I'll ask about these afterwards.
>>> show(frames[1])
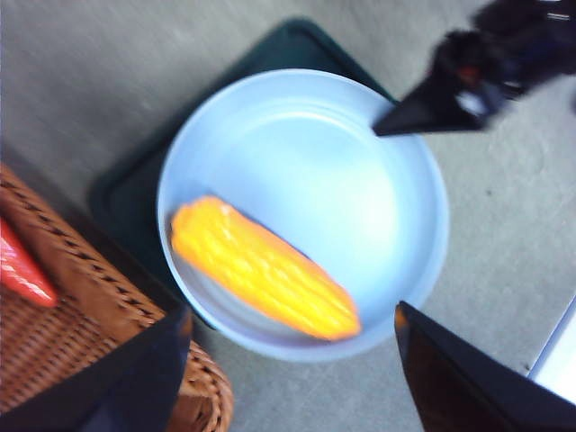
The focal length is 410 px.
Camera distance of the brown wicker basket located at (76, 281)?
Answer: 0.281 meters
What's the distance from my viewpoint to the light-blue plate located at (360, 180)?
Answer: 0.343 meters
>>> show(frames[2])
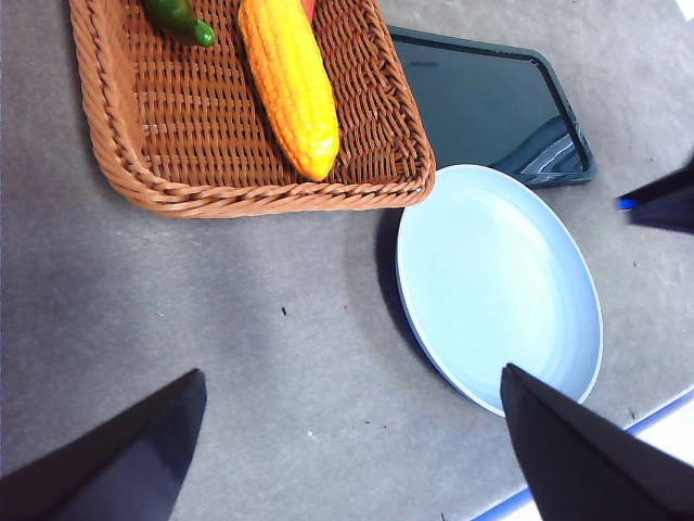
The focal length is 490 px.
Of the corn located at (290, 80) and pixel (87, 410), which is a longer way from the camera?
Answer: The corn located at (290, 80)
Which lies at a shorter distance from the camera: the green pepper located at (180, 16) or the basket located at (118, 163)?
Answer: The basket
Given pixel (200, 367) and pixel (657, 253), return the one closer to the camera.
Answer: Pixel (200, 367)
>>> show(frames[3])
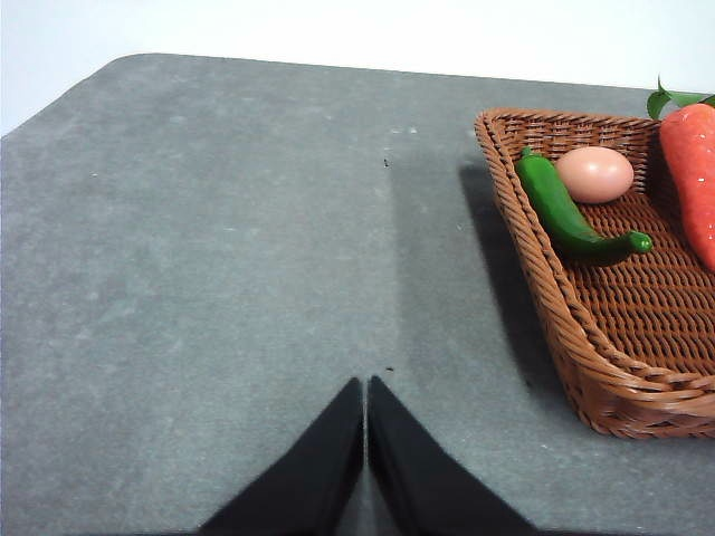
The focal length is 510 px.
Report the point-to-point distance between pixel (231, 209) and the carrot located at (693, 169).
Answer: 0.334 meters
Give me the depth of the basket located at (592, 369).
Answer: 0.195 meters
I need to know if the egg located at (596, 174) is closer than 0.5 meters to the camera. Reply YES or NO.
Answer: YES
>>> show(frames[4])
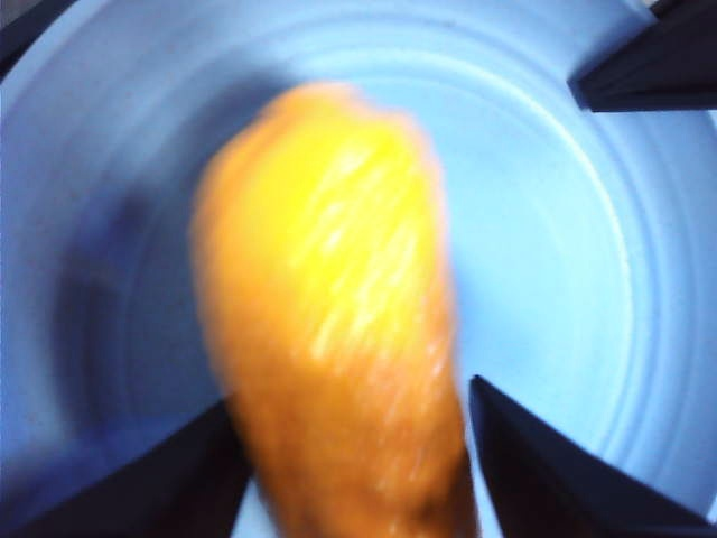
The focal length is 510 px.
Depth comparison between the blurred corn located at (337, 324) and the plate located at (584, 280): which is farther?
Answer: The plate
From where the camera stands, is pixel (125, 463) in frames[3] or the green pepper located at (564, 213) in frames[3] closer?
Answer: Pixel (125, 463) in frames[3]
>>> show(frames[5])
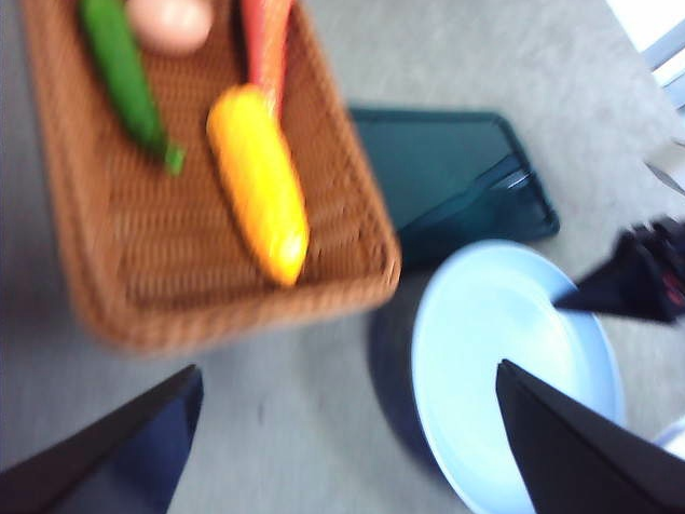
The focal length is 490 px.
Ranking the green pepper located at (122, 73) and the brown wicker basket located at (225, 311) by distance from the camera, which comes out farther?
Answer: The green pepper
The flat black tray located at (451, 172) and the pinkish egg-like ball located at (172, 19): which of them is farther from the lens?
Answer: The flat black tray
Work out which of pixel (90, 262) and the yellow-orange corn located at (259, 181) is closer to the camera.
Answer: Pixel (90, 262)
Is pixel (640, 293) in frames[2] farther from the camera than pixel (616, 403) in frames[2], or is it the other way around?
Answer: Pixel (640, 293) in frames[2]
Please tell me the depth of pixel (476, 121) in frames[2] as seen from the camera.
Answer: 0.459 meters
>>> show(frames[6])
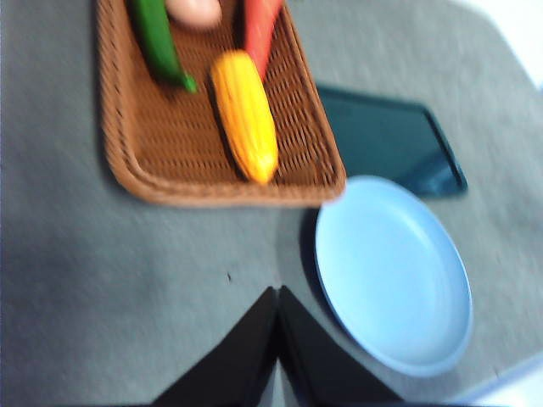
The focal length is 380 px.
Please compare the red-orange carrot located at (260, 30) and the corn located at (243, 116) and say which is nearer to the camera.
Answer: The corn
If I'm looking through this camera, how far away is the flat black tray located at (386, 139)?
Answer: 0.507 meters
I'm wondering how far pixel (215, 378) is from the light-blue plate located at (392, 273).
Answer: 0.359 meters
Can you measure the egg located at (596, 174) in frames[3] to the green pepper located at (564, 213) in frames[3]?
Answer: 0.059 meters
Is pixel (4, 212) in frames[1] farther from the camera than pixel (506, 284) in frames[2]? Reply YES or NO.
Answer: NO
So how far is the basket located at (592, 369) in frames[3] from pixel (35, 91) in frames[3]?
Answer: 0.771 meters
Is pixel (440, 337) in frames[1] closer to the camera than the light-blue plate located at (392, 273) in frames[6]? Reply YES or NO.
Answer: YES
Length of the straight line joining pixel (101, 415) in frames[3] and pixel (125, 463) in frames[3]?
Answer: 0.030 meters
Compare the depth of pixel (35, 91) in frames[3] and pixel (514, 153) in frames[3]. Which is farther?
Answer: Pixel (35, 91) in frames[3]
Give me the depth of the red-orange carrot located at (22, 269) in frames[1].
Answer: 0.281 meters
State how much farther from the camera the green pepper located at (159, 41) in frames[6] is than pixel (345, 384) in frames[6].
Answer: 0.274 meters
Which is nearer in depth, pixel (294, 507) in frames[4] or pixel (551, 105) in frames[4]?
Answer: Pixel (294, 507) in frames[4]
